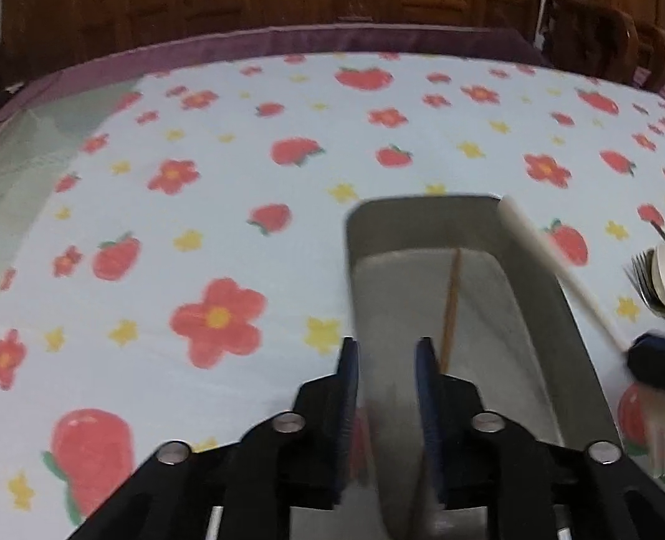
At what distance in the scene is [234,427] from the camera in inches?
8.22

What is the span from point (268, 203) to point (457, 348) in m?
0.196

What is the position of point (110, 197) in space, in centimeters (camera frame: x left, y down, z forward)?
(23.5, -7.2, 34.8)

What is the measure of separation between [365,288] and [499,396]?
0.115 m

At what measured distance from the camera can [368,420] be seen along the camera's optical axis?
0.677ft

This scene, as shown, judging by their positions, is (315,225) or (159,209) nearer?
(315,225)

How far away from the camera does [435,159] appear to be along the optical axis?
0.356 m

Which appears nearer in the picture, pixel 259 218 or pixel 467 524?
pixel 467 524

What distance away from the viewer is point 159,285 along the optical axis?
0.904 feet

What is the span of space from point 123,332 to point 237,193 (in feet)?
0.518

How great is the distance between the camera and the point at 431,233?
263 millimetres

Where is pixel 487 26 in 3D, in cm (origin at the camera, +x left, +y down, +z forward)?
(-47.0, -78.5, 97.3)

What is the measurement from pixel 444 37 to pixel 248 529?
1151 millimetres

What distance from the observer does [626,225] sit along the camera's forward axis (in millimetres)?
292

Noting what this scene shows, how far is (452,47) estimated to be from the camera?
86.2cm

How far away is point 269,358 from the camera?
237mm

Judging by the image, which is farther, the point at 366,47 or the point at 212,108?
the point at 366,47

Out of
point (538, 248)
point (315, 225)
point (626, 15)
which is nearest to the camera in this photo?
point (538, 248)

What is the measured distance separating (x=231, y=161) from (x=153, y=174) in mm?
89

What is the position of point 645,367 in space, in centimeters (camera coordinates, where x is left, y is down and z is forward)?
(-12.1, 4.1, 11.0)

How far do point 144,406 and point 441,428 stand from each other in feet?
0.680

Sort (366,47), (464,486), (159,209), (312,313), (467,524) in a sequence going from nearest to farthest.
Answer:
(464,486) → (467,524) → (312,313) → (159,209) → (366,47)

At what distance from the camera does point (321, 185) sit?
0.336 meters
